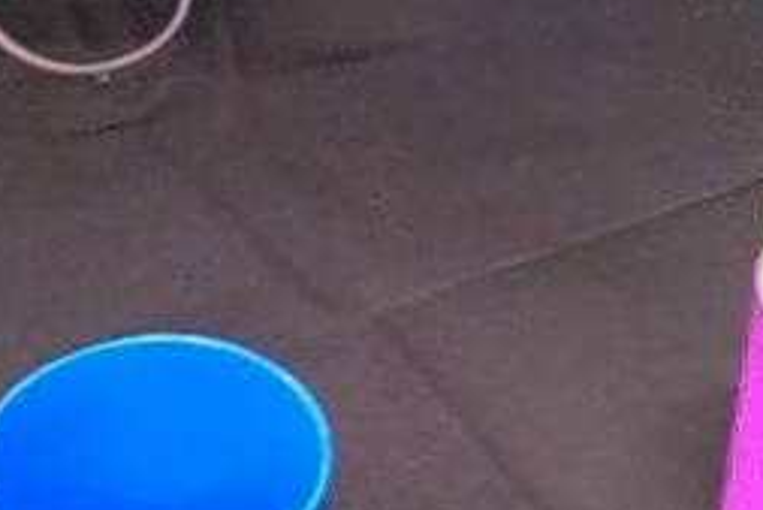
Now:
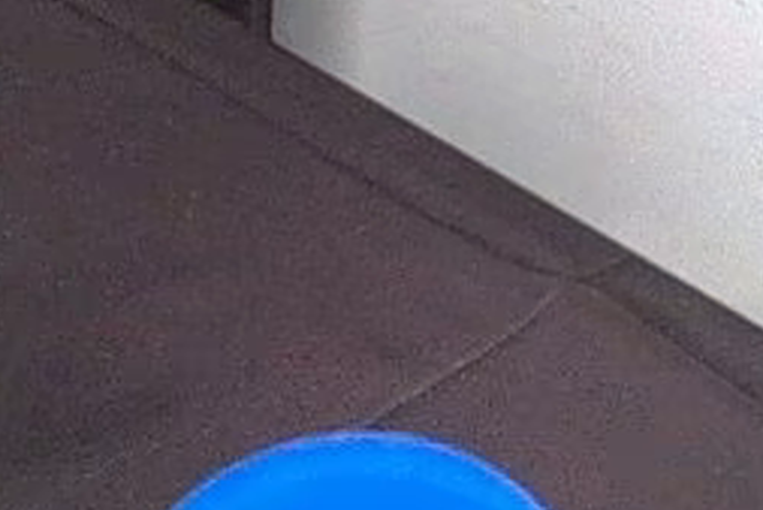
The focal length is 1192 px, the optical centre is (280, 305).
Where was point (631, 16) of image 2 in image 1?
out of view
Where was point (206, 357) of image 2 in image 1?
[632, 107]
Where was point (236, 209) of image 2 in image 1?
[650, 11]
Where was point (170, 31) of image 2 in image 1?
out of view
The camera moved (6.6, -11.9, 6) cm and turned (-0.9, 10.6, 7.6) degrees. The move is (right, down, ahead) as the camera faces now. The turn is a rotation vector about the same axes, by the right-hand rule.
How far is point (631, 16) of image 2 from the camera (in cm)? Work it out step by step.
Same point in image 1: out of view, so can't triangulate
Depth by eye ≈ 76.7 cm
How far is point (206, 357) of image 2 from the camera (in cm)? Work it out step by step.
Same point in image 1: (632, 107)
Lens distortion: small
With the camera's turn undone = (632, 107) rotated by (0.9, -10.6, -7.6) degrees = (374, 66)
Parallax in y = 66 − 357 = -291 px
Pixels from centre = 66 − 305 = -239 px
Depth = (focal length × move down − pixels from centre × move ahead) ÷ parallax = (1192 × (-11.9) − (-239) × 6) ÷ (-291) = (-14184.8 − (-1434)) ÷ (-291) = -12750.8 ÷ (-291) = 43.8 cm
